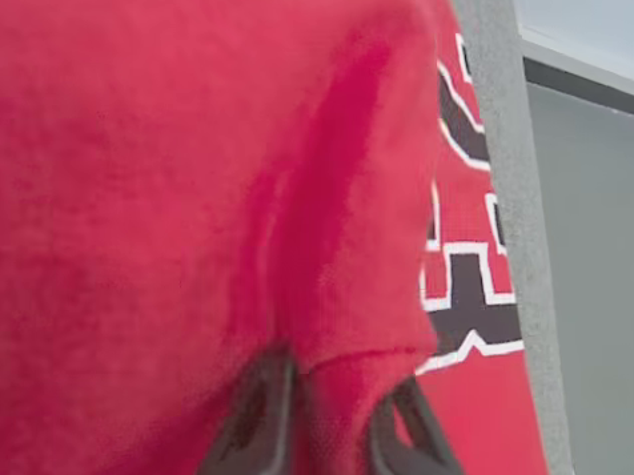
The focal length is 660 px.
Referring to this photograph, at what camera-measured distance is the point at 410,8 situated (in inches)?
6.60

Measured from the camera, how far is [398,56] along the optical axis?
15.4 cm

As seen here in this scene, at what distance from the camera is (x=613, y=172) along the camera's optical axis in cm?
82.0

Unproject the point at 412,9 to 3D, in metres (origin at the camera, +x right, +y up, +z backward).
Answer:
(0.023, 0.054, -0.168)

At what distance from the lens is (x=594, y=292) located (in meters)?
0.738

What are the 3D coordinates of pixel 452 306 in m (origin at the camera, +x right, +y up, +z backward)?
(0.035, -0.018, -0.167)

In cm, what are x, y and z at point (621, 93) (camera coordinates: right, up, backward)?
(37.0, 17.3, -80.8)

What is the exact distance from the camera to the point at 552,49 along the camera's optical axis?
71.7cm

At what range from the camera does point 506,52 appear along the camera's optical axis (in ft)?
0.877

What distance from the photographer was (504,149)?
0.792 feet

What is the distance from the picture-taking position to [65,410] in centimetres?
10.2

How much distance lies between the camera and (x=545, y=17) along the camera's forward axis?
672mm
